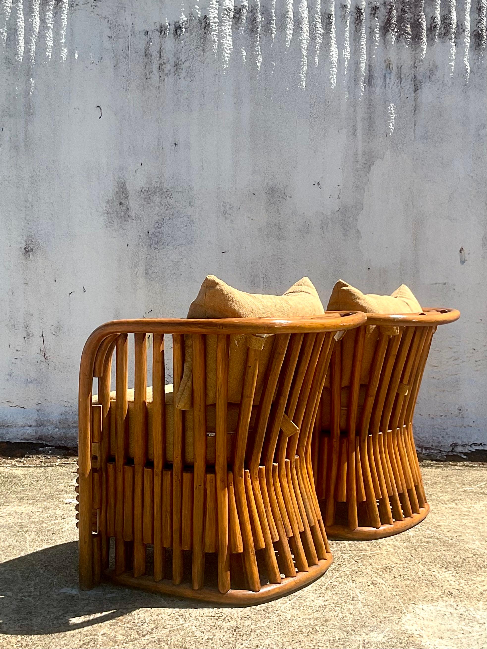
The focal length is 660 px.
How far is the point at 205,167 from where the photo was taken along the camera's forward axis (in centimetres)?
416

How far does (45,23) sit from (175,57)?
839 millimetres

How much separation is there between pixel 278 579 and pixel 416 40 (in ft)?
11.4

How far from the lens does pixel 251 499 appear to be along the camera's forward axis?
202cm

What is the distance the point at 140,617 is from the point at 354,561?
0.82m

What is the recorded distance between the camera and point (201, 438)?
1.98 meters

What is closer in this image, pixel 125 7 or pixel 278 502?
pixel 278 502

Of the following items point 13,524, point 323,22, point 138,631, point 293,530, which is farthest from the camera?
point 323,22

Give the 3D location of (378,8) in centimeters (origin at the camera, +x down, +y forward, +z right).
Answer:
(-198, 413, 85)

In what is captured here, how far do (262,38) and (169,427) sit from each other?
118 inches

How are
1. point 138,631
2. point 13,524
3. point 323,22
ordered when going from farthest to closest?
point 323,22, point 13,524, point 138,631

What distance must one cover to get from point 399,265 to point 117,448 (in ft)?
8.49

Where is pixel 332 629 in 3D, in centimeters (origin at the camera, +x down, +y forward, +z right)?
(84, 182, 25)

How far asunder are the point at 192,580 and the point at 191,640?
0.26 meters

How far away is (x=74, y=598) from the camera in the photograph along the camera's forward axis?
2.02 meters

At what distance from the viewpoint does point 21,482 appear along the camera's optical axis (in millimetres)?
3369

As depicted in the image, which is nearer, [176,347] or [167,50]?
[176,347]

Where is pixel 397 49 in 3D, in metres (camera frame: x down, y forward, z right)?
(-1.73, 4.14, 0.97)

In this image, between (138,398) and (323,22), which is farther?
(323,22)

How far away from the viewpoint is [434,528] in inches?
106

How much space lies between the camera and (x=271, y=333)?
1.90 m

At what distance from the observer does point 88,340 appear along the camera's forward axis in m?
2.09

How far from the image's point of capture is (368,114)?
4.14 metres
